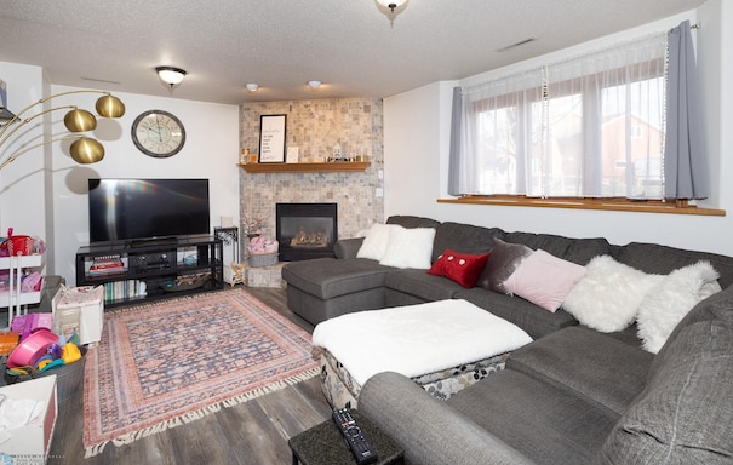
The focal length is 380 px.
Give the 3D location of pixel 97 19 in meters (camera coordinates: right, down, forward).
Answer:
(-1.86, -1.47, 2.61)

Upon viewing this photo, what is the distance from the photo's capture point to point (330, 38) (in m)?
2.95

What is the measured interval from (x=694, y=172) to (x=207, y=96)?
5.01 meters

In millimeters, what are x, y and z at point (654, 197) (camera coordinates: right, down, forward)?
(2085, -250, 2688)

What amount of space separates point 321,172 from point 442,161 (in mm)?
1718

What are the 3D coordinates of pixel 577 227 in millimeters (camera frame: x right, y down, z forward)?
(1771, -46, 3132)

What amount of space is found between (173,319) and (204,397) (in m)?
1.59

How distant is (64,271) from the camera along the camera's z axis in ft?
14.6

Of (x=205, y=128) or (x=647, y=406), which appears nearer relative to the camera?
(x=647, y=406)

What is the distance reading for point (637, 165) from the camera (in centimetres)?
276

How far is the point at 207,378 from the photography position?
2.50 metres

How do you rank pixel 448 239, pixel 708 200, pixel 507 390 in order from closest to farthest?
pixel 507 390
pixel 708 200
pixel 448 239

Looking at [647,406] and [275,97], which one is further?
[275,97]

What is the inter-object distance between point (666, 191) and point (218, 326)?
3.67 metres

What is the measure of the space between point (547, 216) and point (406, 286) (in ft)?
4.64

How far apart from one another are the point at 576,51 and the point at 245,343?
3653 millimetres

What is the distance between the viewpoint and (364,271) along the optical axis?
136 inches

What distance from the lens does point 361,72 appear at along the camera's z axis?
3820 millimetres

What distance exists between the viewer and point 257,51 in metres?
3.25

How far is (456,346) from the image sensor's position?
1.80m

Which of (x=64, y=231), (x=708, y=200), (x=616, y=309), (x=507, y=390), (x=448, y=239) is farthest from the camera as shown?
(x=64, y=231)

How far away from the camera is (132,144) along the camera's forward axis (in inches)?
186

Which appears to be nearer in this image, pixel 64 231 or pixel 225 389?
pixel 225 389
